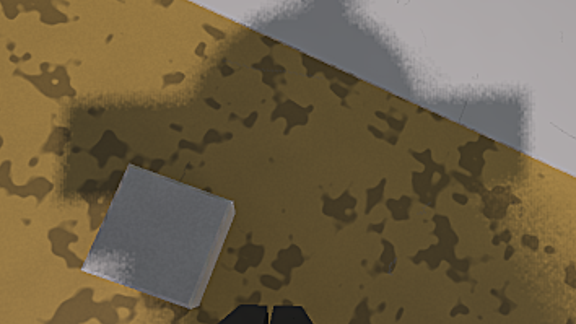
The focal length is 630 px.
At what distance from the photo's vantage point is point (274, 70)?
0.602ft

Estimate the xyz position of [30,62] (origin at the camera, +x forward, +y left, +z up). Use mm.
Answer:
(180, 71, 28)

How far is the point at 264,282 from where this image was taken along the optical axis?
172 mm

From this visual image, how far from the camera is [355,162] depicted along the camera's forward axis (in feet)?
0.589

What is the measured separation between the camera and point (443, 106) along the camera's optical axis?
7.19 inches

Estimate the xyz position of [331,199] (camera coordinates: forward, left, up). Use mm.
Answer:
(177, -12, -10)

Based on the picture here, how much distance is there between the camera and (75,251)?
0.171 meters

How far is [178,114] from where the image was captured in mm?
179

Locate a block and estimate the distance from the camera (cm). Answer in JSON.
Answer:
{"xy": [160, 236], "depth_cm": 14.7}

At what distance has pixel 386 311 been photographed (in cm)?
17.2

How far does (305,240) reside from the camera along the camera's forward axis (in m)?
0.175
